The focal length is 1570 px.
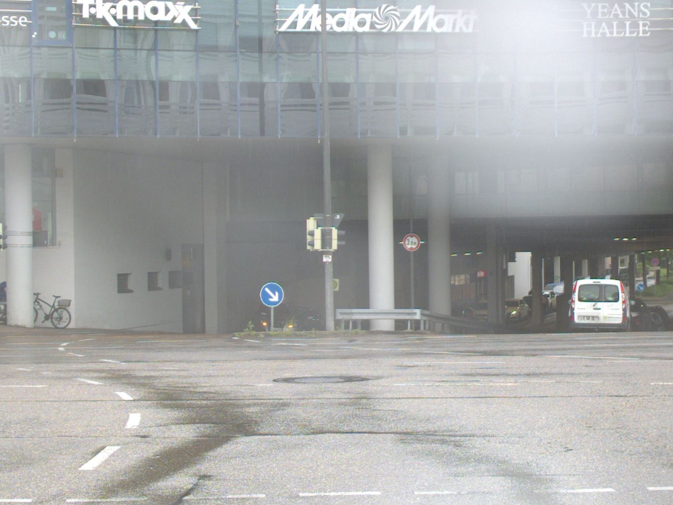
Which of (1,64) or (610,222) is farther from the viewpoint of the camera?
(610,222)

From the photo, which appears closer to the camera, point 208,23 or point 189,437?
point 189,437

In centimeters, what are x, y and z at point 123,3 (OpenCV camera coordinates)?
(-606, -702, 4463)

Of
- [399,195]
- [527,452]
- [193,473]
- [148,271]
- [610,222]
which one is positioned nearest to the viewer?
[193,473]

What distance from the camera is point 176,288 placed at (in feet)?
185

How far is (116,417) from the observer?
1540cm

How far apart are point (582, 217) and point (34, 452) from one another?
55844 mm

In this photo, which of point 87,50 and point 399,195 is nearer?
point 87,50

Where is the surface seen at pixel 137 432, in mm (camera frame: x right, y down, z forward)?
(-1741, 1560, 13733)

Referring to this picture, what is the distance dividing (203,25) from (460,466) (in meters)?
35.7

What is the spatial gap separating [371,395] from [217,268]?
141 feet

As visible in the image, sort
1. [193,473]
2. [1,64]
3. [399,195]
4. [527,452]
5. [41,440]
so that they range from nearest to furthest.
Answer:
[193,473], [527,452], [41,440], [1,64], [399,195]

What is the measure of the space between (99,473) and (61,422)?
3.80 meters

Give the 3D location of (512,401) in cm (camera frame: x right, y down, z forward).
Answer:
(186, 156, 1658)

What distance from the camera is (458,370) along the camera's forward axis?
21.0 meters

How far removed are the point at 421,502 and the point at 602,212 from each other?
48.1 meters

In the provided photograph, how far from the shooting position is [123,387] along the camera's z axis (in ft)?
62.9

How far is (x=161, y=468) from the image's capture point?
11.4m

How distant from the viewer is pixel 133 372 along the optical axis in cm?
2231

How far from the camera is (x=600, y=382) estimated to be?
18530 mm

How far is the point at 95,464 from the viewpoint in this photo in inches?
452

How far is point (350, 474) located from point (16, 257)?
39.9 m

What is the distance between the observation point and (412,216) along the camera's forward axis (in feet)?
193
